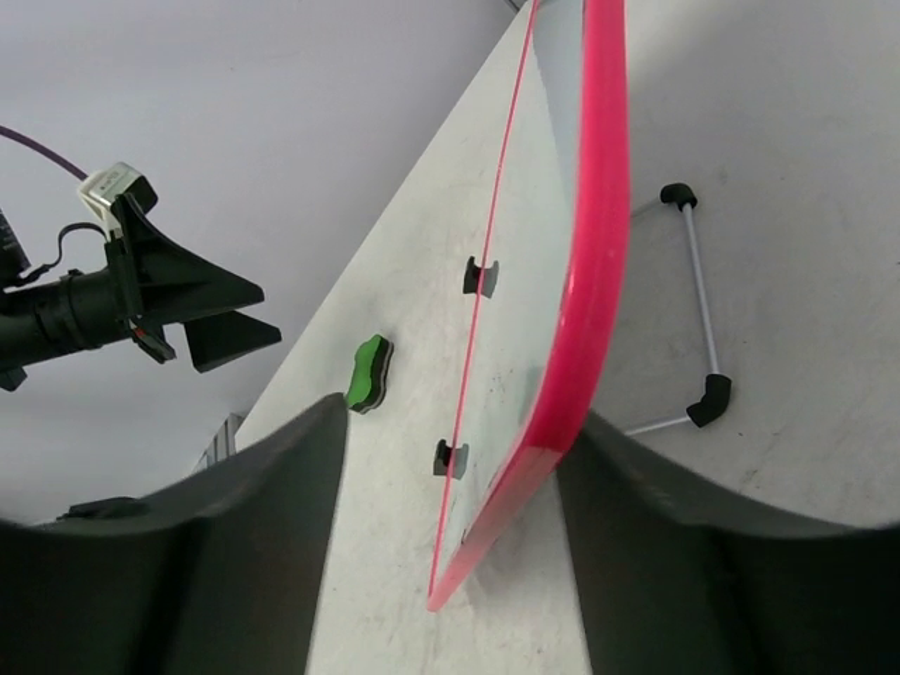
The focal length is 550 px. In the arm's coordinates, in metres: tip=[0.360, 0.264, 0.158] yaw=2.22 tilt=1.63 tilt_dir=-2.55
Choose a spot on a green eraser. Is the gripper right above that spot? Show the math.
Green eraser: at (373, 355)
Going straight down, the gripper lands at: (705, 559)
Gap right in the picture ≈ -0.229 m
Gap up in the picture ≈ 0.254 m
Picture right, in the arm's axes = (cos(yaw), sin(yaw)) = (cos(2.22), sin(2.22)) = (-0.605, 0.797)
Picture up, in the arm's axes = (-sin(yaw), cos(yaw)) = (-0.797, -0.605)
Move = gap right × picture right + gap up × picture up = -0.229 × (-0.605, 0.797) + 0.254 × (-0.797, -0.605) = (-0.064, -0.336) m
Target = tip + move = (0.360, 0.264) + (-0.064, -0.336) = (0.296, -0.072) m
Distance to move = √((-0.064)² + (-0.336)²) = 0.342 m
Lined up (within 0.02 m)? 0.342 ≥ 0.02, so no
